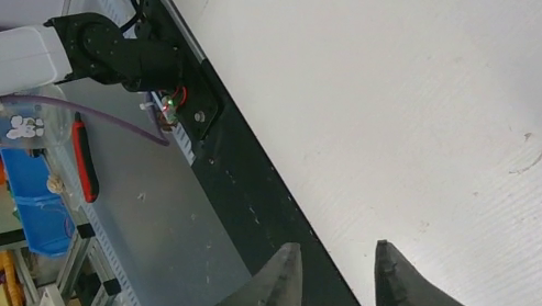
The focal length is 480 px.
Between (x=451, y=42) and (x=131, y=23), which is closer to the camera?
(x=451, y=42)

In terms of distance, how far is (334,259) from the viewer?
1.554ft

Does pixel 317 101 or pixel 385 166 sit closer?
pixel 385 166

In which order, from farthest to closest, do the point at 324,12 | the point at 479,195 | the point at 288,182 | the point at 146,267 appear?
1. the point at 146,267
2. the point at 288,182
3. the point at 324,12
4. the point at 479,195

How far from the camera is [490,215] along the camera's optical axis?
341 millimetres

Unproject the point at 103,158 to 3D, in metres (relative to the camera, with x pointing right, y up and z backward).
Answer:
(-0.280, -0.012, -0.858)

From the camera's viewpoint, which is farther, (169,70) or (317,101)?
(169,70)

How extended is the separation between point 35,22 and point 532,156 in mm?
837

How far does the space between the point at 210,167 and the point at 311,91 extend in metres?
0.205

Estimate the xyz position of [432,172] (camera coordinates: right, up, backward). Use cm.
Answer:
(13.2, -1.6, -37.5)

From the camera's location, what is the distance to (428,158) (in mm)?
377

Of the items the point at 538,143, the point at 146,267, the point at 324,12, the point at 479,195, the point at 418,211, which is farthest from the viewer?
the point at 146,267

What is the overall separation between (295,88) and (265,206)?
0.472ft

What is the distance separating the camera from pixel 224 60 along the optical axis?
56.3 cm

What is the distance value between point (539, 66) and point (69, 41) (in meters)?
0.467

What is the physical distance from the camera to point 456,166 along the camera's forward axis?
0.358m

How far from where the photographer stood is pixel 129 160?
2.588 ft

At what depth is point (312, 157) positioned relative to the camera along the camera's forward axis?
1.569 feet

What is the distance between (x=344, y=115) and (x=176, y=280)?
1.399ft

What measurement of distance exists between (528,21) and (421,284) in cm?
27.7

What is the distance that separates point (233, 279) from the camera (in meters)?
0.617

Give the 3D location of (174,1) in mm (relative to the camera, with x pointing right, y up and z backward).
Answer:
(-115, 184, -623)

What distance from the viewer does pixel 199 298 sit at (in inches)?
27.13
